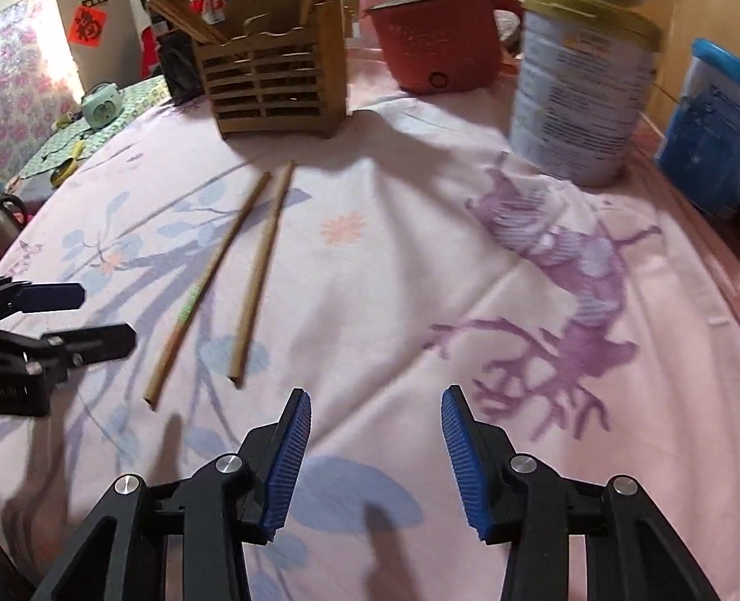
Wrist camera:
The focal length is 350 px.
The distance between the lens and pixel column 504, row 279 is 20.5 cm.
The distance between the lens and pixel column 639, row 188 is 24.2 cm.
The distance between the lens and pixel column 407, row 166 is 28.4 cm.
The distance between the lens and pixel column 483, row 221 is 23.9 cm.
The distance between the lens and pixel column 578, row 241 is 21.8 cm.
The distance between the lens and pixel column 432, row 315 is 19.3 cm.
